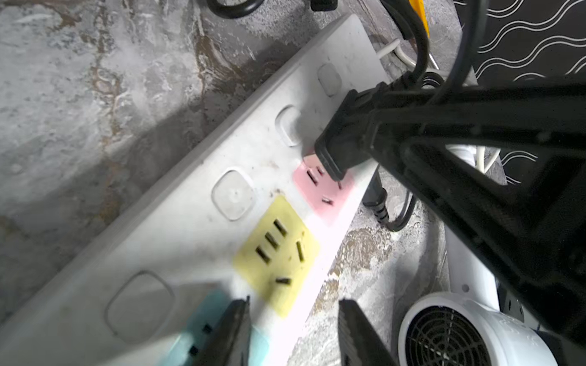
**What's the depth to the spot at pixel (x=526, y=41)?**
44.3cm.

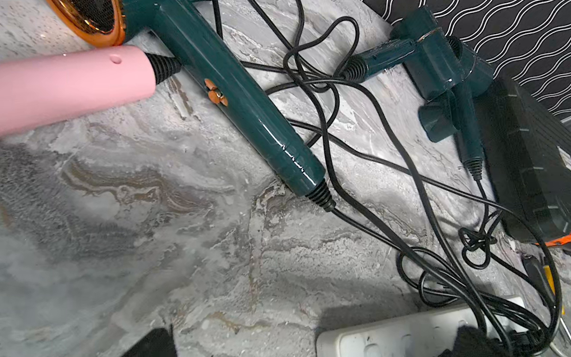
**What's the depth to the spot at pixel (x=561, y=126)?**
56.9cm.

